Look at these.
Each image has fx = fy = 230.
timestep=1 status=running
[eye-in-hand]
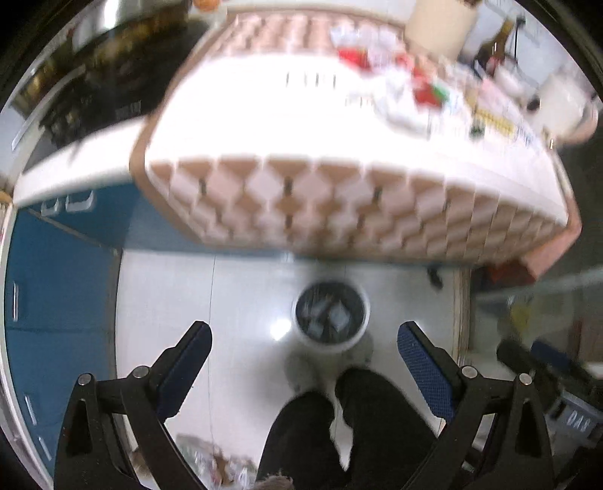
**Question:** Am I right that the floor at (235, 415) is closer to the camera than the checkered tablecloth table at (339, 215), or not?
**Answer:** No.

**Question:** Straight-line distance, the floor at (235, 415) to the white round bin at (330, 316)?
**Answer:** 0.626 m.

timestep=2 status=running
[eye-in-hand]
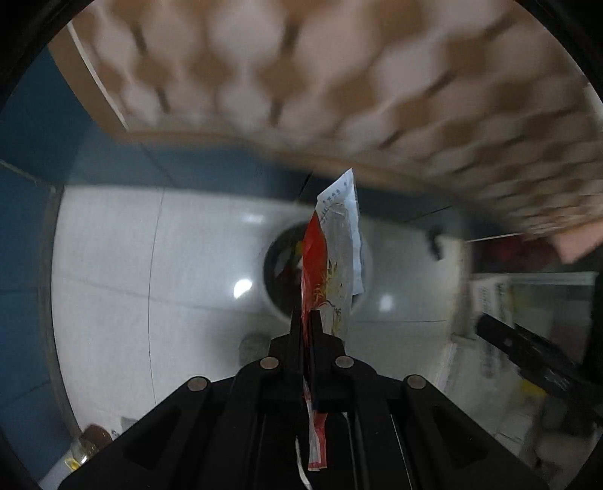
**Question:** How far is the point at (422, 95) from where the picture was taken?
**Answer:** 0.142 m.

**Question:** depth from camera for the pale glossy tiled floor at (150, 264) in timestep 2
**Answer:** 0.658 m.

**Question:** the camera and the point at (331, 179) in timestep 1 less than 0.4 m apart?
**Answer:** Yes.

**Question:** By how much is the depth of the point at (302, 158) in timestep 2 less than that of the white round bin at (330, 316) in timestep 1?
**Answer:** 0.594 m.

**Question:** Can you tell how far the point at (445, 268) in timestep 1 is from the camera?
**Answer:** 0.999 m.

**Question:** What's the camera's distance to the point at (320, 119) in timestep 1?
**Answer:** 0.255 m.

